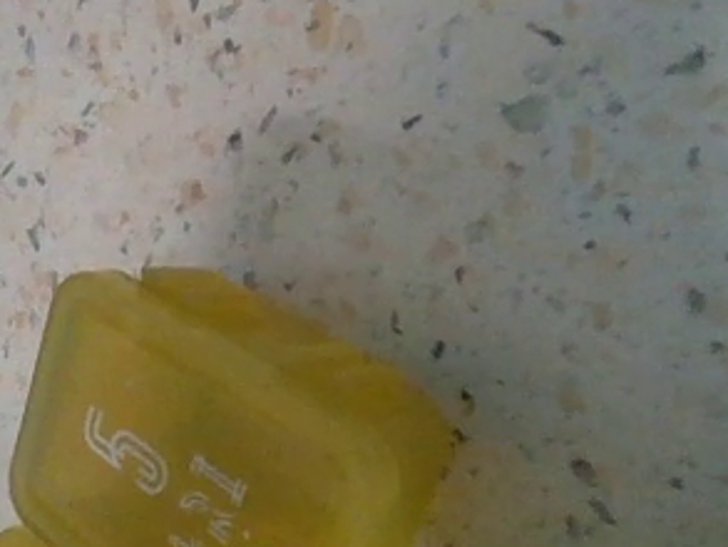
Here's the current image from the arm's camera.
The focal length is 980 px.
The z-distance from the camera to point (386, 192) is ten centimetres.
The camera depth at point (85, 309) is nine centimetres.
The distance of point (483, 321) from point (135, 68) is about six centimetres.
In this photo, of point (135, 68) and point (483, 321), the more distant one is point (135, 68).
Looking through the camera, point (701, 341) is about eight centimetres away.
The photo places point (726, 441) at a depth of eight centimetres.
